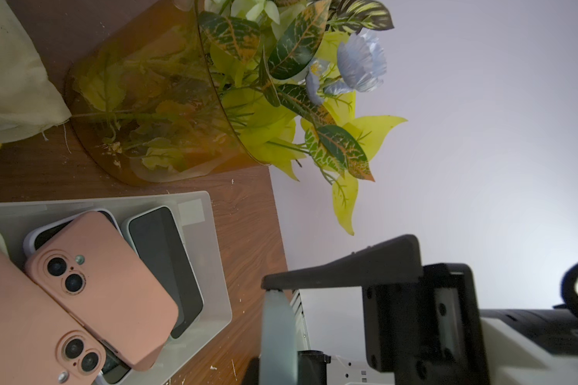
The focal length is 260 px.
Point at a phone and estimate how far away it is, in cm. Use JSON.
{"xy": [87, 268], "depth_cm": 22.5}
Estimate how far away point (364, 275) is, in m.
0.122
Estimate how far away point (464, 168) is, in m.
0.612
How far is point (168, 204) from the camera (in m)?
0.342
